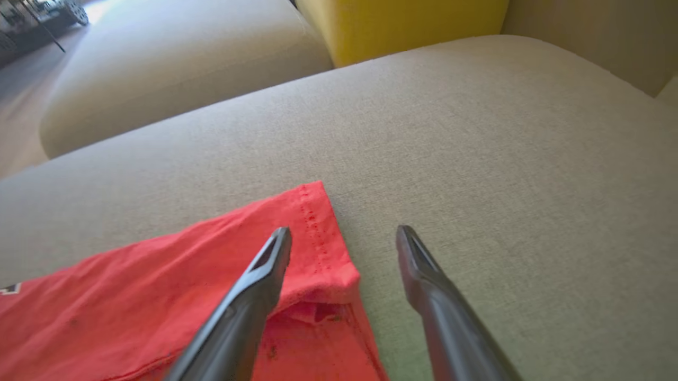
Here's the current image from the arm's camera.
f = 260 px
Operator: What's the spatial distance between the garment at 159,296 and the spot at pixel 335,93, in cm? Round it.
Robot: 24
Operator: What's the spatial distance between the spot at pixel 528,62 and the spot at pixel 399,220, in cm? Round it.
Robot: 26
Operator: What's the spatial distance between the spot at pixel 112,17 and the spot at pixel 576,26, in cm? Round it.
Robot: 103
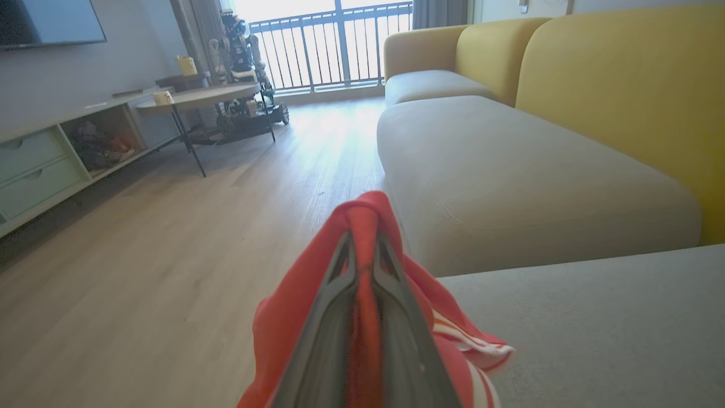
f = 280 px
Operator: What's the spatial distance between the spot at pixel 385,68 and the side table at 198,96, in cm? Round it.
Robot: 162
Operator: What's the spatial distance between the spot at pixel 643,50 and the spot at pixel 80,132, in cm? Round it.
Robot: 275
Operator: What's the spatial distance between the spot at pixel 586,15 and the spot at pixel 497,243, in cm? Round it.
Robot: 106
